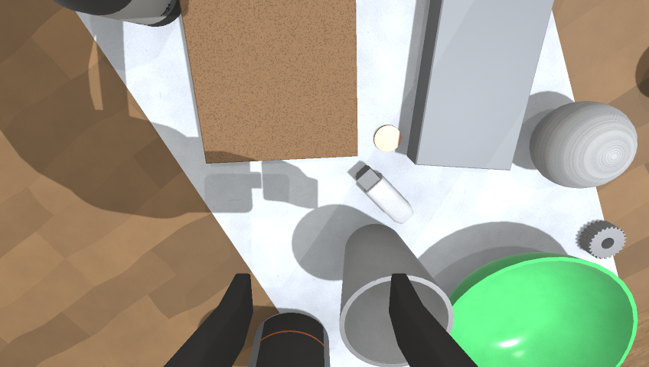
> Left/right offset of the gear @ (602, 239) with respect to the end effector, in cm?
22.0 centimeters right
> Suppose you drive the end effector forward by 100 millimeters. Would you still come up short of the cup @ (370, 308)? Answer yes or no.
No
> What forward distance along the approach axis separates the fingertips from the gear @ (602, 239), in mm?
About 100 millimeters
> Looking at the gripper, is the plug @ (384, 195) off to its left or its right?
Right
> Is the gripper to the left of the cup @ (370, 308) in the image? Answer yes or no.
Yes
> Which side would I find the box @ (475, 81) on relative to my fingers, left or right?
Right
